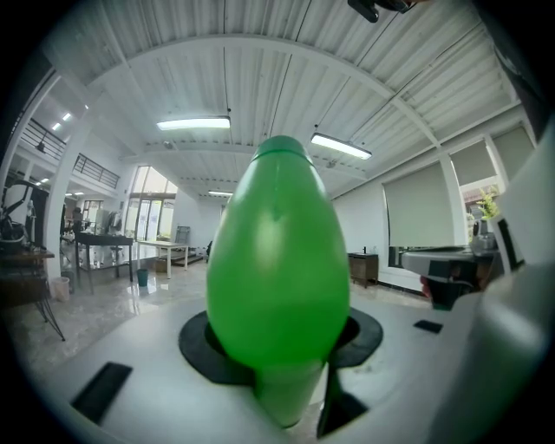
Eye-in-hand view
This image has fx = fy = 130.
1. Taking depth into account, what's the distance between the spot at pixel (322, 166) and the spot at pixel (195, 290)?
roughly 3.69m
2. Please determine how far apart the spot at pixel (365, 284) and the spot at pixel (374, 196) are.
roughly 2.37m
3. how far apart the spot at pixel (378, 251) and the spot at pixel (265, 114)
roughly 4.00m
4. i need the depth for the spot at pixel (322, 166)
roughly 2.78m
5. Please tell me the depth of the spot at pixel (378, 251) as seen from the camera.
roughly 2.99m
